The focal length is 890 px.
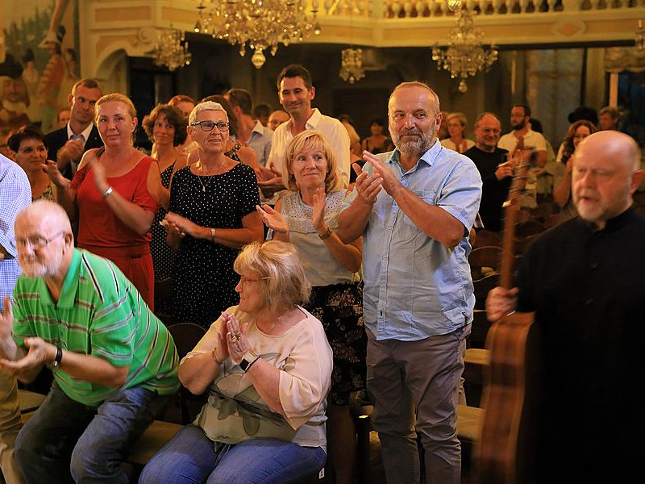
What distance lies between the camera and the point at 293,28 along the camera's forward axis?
30.5 ft

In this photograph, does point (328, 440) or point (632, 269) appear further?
point (328, 440)

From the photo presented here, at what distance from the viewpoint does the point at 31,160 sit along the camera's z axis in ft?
15.3

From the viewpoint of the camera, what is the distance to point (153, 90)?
43.3ft

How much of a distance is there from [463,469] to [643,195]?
7.46 m

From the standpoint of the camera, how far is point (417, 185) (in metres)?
3.35

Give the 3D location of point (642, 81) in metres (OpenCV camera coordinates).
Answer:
(5.05, -2.53, 14.10)

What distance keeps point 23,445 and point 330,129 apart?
2294 mm

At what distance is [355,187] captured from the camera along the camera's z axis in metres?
3.52

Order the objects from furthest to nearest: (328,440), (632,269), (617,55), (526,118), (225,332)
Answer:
1. (617,55)
2. (526,118)
3. (328,440)
4. (225,332)
5. (632,269)

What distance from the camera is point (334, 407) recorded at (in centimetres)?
363

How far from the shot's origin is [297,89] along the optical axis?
4.91m

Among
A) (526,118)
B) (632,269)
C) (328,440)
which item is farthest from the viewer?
(526,118)

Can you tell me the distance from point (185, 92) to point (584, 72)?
651cm

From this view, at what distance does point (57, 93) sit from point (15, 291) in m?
8.48

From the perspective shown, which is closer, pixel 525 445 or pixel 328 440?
pixel 525 445

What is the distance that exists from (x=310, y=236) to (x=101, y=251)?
1.05m

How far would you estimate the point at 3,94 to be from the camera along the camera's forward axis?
1040 cm

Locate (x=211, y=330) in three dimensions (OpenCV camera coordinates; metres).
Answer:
(-0.41, 0.33, 3.32)

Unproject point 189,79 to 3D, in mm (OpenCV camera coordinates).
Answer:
(-2097, -2568, 14052)

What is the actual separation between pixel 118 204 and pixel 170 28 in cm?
787

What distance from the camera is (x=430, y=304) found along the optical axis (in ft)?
10.6

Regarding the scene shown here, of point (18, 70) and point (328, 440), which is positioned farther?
point (18, 70)
